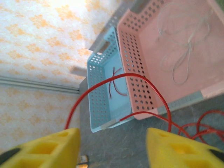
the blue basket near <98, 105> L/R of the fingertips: Left
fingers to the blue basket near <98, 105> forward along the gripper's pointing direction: 35 cm
